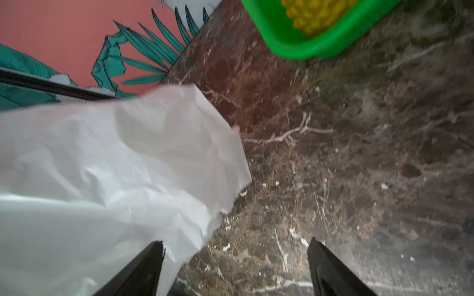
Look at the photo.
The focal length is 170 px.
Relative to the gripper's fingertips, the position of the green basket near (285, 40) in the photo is higher.
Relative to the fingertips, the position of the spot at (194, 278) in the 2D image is lower.
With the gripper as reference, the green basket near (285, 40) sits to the right.
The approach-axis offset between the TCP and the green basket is 19 centimetres.
